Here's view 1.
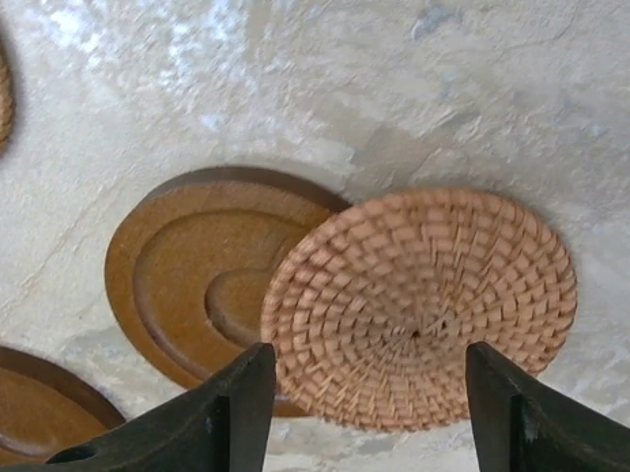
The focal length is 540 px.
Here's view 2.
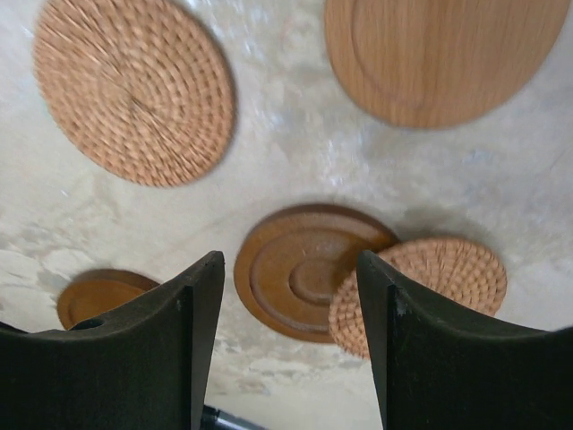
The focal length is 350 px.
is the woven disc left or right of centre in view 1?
right
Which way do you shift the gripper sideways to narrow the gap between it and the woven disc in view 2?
left
